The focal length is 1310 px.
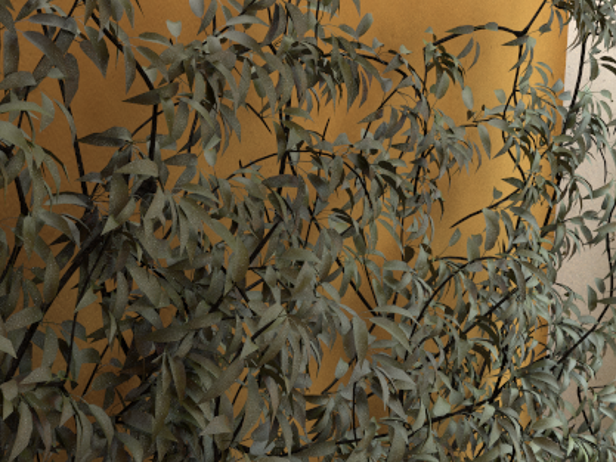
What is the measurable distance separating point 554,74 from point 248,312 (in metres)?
1.84

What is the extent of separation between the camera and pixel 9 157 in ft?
5.55

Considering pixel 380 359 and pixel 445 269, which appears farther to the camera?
pixel 445 269

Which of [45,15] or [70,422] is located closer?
[45,15]

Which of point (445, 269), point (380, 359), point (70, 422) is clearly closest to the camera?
point (70, 422)

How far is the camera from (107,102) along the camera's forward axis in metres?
2.17

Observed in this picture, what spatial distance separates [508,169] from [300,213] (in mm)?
1285

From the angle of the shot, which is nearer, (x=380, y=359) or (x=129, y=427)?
(x=129, y=427)

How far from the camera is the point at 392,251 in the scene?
2941 millimetres

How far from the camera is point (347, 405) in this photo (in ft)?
7.67

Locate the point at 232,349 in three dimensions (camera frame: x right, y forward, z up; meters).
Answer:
(-0.11, 1.87, -0.17)

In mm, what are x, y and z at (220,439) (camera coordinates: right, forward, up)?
(-112, 1675, -268)

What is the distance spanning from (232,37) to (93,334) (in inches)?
18.2

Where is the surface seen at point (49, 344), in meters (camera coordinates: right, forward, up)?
(-0.34, 1.71, -0.15)

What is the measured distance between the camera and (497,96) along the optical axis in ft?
9.85

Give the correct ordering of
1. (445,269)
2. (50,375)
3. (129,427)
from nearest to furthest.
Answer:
1. (50,375)
2. (129,427)
3. (445,269)

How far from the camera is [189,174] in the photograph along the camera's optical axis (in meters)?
2.01

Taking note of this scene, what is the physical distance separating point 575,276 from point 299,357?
208cm

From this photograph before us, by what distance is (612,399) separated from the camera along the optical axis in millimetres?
3269

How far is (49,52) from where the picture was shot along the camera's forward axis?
1.69m

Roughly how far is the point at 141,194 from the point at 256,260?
0.32m

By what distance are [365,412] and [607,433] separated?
139cm

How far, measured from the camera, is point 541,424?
246 centimetres
